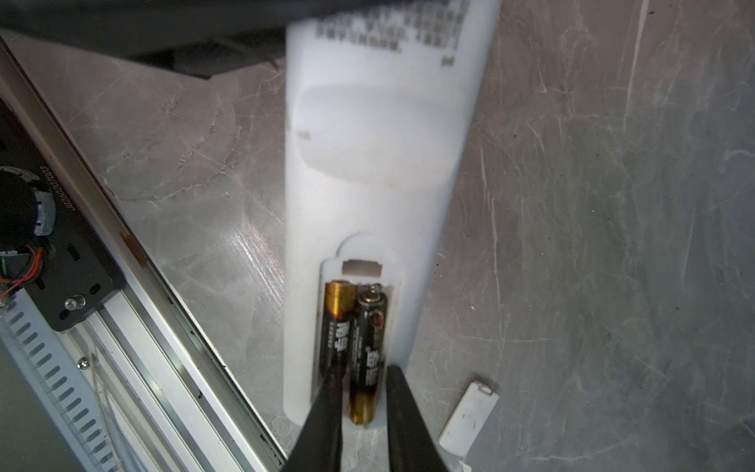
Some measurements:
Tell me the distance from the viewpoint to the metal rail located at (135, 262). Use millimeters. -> 235 mm
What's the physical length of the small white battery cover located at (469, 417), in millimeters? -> 63 mm
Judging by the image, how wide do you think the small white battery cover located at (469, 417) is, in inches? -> 1.0 in
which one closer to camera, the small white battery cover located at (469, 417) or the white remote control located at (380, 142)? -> The white remote control
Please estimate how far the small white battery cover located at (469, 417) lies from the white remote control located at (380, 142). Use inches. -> 9.3 in
